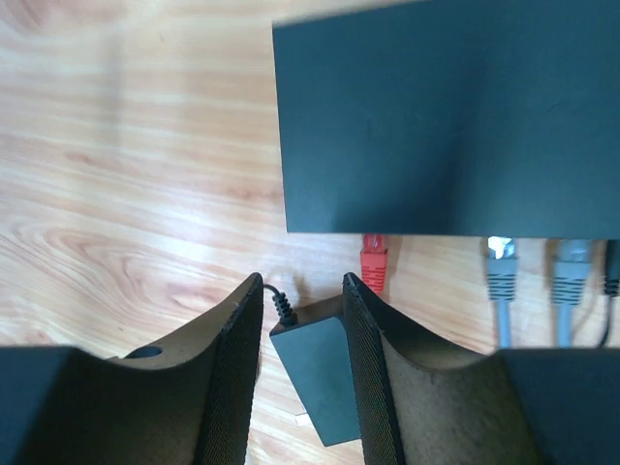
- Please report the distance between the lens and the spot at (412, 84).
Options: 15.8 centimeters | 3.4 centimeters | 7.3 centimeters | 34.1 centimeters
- 15.8 centimeters
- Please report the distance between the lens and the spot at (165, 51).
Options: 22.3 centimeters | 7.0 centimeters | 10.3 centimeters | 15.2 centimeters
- 22.3 centimeters
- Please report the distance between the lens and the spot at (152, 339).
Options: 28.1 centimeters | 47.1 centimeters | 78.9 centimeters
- 28.1 centimeters
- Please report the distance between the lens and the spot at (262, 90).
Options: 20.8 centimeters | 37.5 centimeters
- 20.8 centimeters
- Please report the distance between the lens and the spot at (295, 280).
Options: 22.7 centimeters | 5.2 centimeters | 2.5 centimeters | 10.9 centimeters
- 22.7 centimeters
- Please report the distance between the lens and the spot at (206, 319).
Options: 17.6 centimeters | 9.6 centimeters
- 9.6 centimeters
